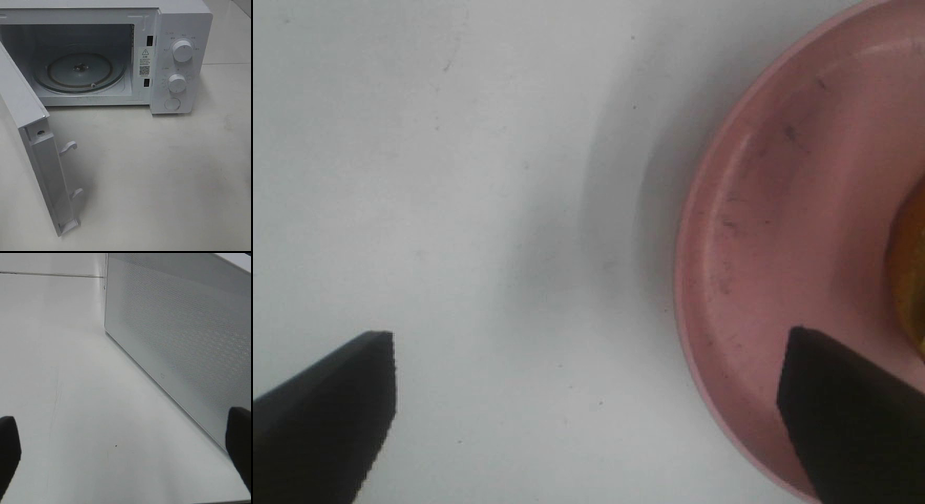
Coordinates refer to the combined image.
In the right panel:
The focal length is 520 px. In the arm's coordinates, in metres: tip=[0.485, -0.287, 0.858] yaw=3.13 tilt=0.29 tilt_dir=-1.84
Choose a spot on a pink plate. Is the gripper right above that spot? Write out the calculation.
Pink plate: at (758, 273)
Where the gripper would land: (567, 289)
Offset right in the picture: about 0.078 m
Offset up in the picture: about 0.007 m
Picture right, in the arm's axes = (cos(yaw), sin(yaw)) = (cos(3.13), sin(3.13)) = (-1.000, 0.012)
Picture up, in the arm's axes = (-sin(yaw), cos(yaw)) = (-0.012, -1.000)
Move = offset right * picture right + offset up * picture up = 0.078 * (-1.000, 0.012) + 0.007 * (-0.012, -1.000) = (-0.078, -0.006) m
Goal = tip + move = (0.485, -0.287) + (-0.078, -0.006) = (0.407, -0.293) m
Distance to move = sqrt((-0.078)^2 + (-0.006)^2) = 0.078 m
Lined up (within 0.02 m)? 0.078 >= 0.02, so no
